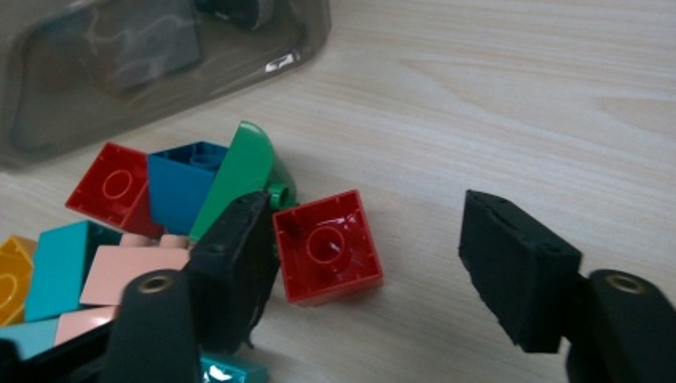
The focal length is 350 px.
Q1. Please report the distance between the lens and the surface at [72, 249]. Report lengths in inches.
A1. 4.8 inches.

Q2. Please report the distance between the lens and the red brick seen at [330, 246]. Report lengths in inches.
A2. 4.9 inches.

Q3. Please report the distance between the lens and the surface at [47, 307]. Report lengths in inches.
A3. 4.5 inches.

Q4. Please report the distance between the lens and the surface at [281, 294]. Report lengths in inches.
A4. 5.3 inches.

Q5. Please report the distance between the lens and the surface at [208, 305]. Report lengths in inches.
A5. 2.6 inches.

